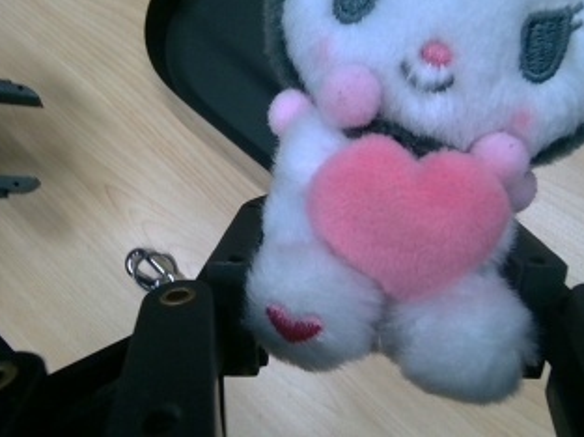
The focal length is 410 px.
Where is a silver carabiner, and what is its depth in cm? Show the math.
Location: (142, 256)
Endpoints: (131, 275), (172, 257)
Apparent size = √((172 − 131)² + (275 − 257)²) = 45 px
True size ≈ 3.3 cm
Distance = focal length × true size ÷ apparent size = 410 × 3.3 ÷ 45 = 30.1 cm
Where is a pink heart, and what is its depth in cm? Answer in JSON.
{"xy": [411, 215], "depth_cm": 6.3}
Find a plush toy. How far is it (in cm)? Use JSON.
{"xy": [389, 167], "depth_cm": 6.4}
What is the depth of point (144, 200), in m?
0.315
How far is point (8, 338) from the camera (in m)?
0.309
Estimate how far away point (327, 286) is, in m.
0.066
